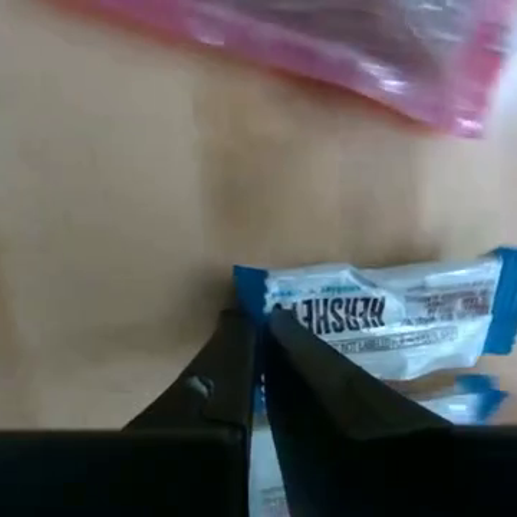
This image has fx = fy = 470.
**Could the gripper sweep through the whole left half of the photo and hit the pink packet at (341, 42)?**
no

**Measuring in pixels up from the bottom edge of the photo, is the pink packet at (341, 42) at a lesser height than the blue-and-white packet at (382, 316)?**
no

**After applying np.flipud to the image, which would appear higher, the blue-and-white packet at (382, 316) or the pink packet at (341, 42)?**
the blue-and-white packet

